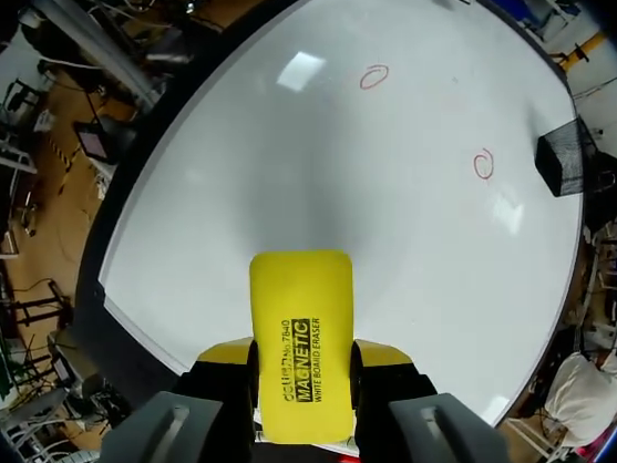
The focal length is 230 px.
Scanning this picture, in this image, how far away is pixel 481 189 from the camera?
0.193 m

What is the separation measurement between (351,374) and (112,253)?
0.868 ft

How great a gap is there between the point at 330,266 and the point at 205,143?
17.7cm

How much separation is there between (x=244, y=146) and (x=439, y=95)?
0.219 meters

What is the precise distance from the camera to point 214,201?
0.638 feet

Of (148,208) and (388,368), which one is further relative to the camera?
(148,208)

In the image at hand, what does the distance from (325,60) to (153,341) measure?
35.2 centimetres

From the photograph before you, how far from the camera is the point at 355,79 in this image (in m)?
0.201

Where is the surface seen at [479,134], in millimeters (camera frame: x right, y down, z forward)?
(194, -113, 197)

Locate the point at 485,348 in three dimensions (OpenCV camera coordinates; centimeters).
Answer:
(20.2, 12.9, 18.2)

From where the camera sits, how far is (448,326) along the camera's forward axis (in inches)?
7.29

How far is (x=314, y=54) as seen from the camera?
0.204 metres

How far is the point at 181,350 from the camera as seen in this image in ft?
0.609

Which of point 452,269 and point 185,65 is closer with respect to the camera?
point 452,269

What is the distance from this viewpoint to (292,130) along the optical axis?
7.79 inches

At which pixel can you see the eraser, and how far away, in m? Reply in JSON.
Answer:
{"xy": [299, 325], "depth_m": 0.093}

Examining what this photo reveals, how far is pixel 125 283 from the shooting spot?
19.0cm
